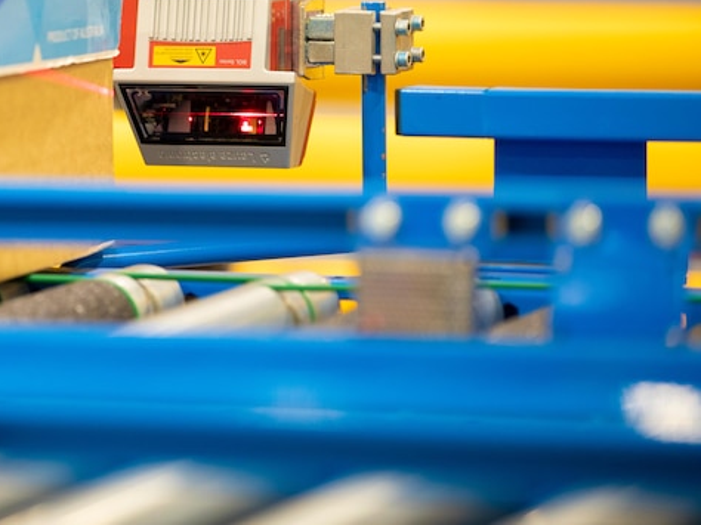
### How far back from the lens is the blue vertical post at [373, 116]? Roughly is fine.
1.6 m.

### Find the real distance, not the image one, between the metal roller at [87, 300] and the laser warning label at [200, 55]. Roughly is fine.
0.3 m.

### What is the true 3D distance from pixel [172, 138] to pixel [405, 275]? Roughly is fine.
0.6 m.

### how far away is pixel [172, 138] from the camera in this shot
Roughly is fine.
1.6 m.

### What's the z-distance of pixel [19, 132] from the camera? Roughly is fine.
1.3 m.

### From this vantage point, how far off is the laser warning label at [200, 55]? Roughly is fine.
1.6 m.

### depth of pixel [487, 71]
Roughly is fine.
2.2 m.

### Looking at this photo, what's the depth of the metal roller at [87, 300]? Roughly is fine.
1.3 m.

